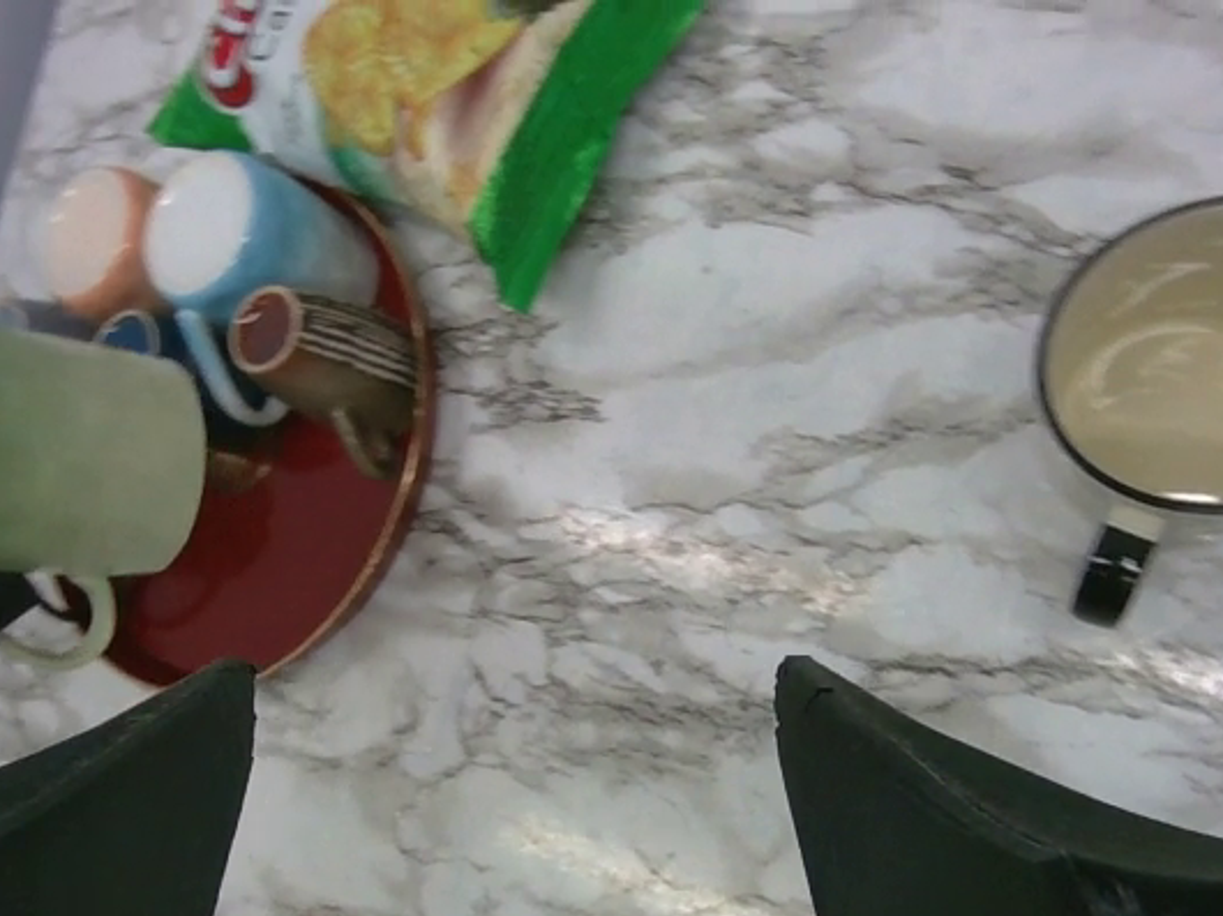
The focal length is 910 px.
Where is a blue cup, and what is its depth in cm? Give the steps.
Position in the image: (231, 229)
Endpoints: (187, 348), (308, 191)
Span in the image = sqrt((308 - 187)**2 + (348 - 191)**2) = 198 px
True span ~ 9.9 cm
Distance from the camera = focal length * true span / span in the image = 910 * 9.9 / 198 = 45.5 cm
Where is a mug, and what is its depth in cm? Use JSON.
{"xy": [21, 451], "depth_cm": 29.4}
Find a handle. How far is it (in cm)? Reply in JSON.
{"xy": [206, 351], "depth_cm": 45.2}
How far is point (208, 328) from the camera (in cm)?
44.8
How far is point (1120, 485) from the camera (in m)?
0.251
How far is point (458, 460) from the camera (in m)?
0.461
